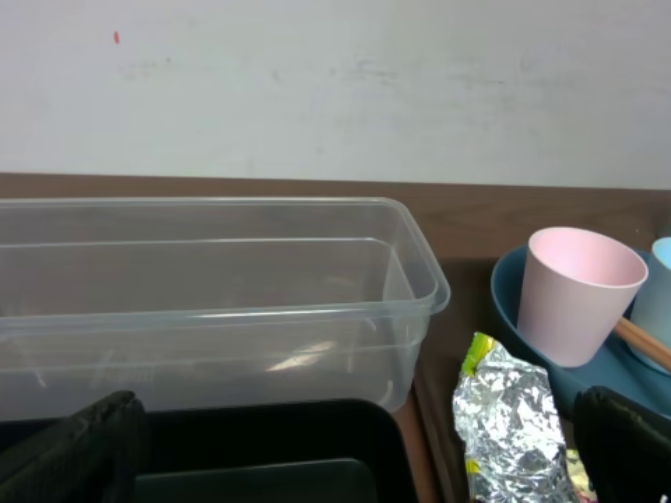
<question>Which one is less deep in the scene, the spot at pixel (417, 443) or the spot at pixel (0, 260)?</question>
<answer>spot at pixel (417, 443)</answer>
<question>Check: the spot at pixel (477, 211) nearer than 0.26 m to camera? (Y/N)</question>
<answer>N</answer>
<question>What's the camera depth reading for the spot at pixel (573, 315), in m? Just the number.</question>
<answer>0.286</answer>
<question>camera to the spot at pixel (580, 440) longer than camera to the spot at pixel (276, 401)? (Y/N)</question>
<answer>N</answer>
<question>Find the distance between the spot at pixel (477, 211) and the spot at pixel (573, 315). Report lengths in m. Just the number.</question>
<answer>0.285</answer>
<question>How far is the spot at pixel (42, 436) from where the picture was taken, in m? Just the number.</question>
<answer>0.073</answer>
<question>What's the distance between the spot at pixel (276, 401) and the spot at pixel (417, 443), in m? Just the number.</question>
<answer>0.089</answer>
